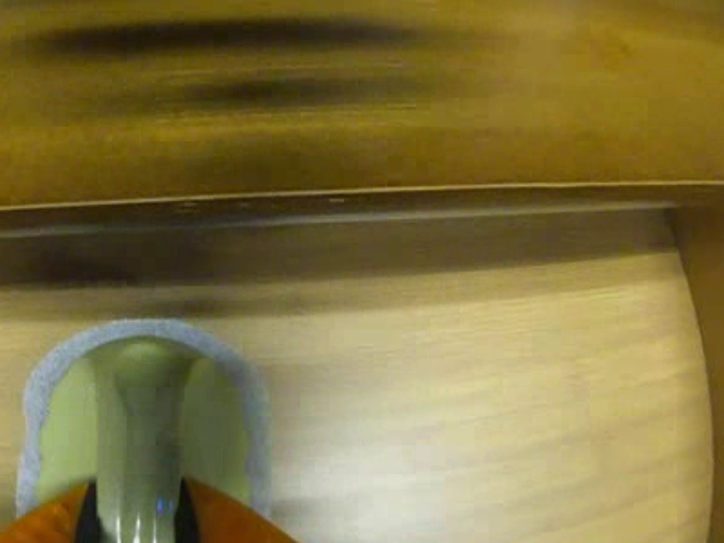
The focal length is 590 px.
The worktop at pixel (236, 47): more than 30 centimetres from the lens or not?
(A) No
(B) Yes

(A)

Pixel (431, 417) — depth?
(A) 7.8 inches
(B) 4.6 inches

(A)

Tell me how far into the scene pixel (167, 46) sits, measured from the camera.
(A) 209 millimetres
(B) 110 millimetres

(B)

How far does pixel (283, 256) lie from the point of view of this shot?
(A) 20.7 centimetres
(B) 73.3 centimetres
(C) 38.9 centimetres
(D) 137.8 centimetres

(A)

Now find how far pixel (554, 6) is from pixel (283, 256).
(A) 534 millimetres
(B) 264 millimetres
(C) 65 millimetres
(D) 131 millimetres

(D)

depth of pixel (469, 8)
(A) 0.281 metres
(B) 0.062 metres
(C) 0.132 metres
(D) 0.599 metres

(C)

